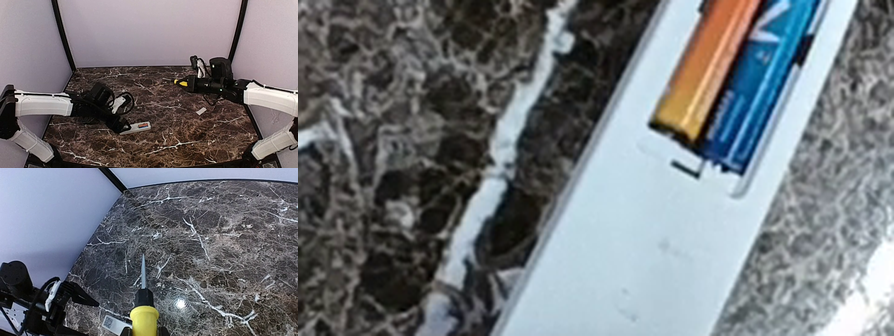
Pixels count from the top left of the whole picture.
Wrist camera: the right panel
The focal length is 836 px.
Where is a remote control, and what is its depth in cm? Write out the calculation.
Location: (625, 317)
Edges: (553, 207), (727, 296)
Apparent span = √((727 − 553)² + (296 − 207)²) = 195 px
True span ≈ 3.6 cm
Depth = focal length × true span ÷ apparent span = 836 × 3.6 ÷ 195 = 15.4 cm
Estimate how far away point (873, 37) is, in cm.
19.0
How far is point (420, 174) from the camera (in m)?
0.17
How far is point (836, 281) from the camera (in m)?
0.18
